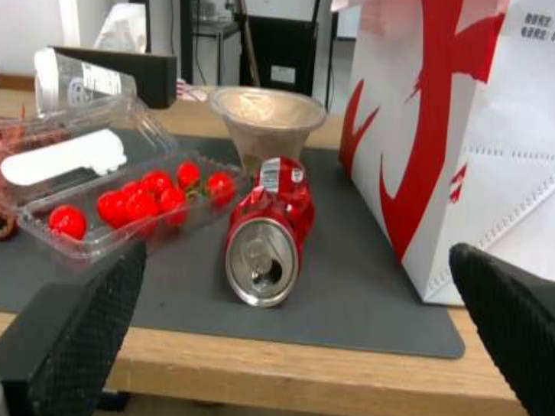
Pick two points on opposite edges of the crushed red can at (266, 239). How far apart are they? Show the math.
Physical size ≈ 13.5 cm
Edges: (249, 303), (288, 157)
Size in pixels = √((288 - 249)² + (303 - 157)²) = 151 px
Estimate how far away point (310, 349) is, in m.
0.253
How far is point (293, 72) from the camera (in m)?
2.697
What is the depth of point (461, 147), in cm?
25.2
